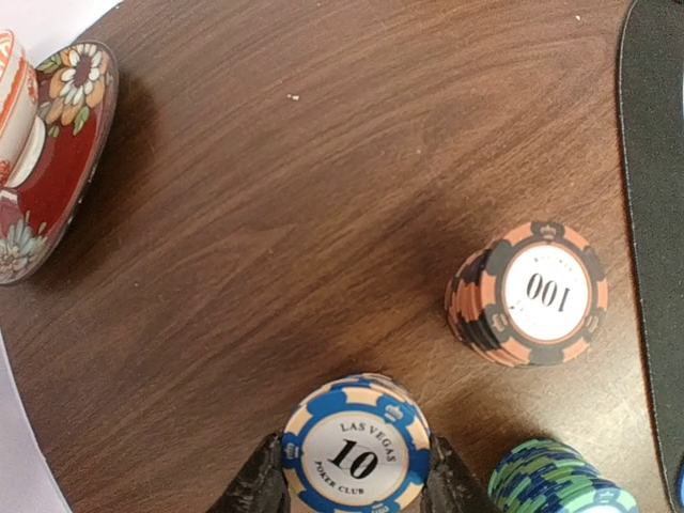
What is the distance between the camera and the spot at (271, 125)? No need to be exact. 15 centimeters.
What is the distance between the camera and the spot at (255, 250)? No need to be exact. 14 centimeters.
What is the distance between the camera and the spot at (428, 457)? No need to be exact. 8 centimeters.
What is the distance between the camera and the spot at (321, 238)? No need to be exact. 14 centimeters.
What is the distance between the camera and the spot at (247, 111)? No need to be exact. 15 centimeters.
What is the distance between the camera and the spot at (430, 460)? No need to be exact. 8 centimeters.
